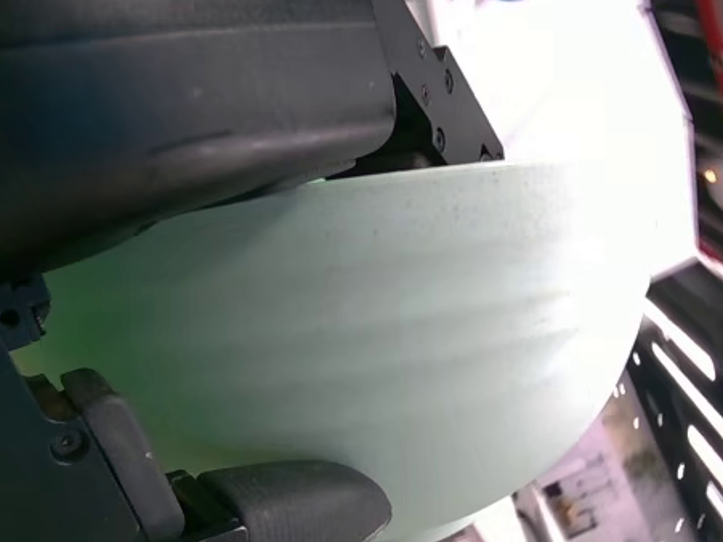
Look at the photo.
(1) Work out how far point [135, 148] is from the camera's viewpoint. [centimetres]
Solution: Somewhere near 5.7cm.
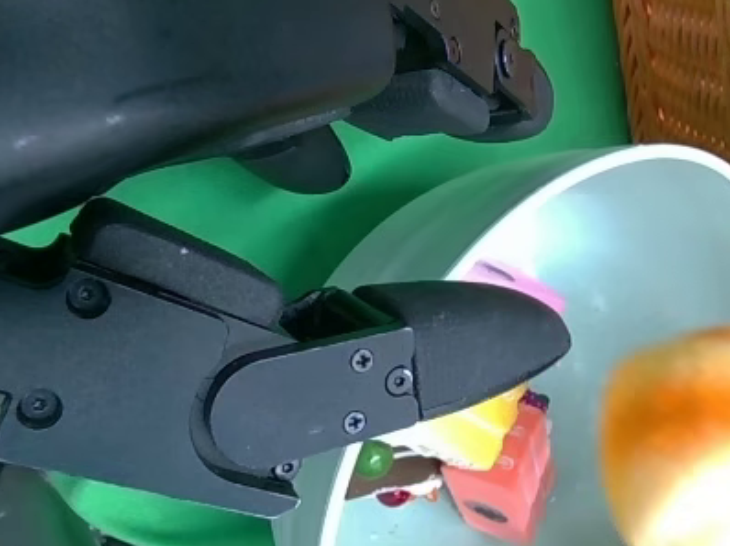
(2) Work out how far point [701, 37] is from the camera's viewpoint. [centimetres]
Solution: Somewhere near 24.8cm.
